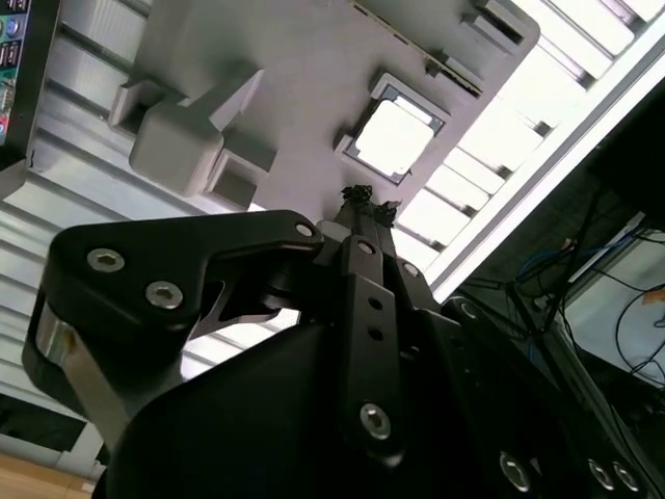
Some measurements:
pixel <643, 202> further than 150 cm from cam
Nope
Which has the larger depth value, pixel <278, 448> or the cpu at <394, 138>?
The cpu at <394, 138>
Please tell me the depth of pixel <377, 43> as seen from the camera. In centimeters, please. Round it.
26 cm
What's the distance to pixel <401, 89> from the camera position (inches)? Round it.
11 in
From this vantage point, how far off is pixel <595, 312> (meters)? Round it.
1.29 m
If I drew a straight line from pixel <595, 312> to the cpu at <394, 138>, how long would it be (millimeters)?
1317 mm
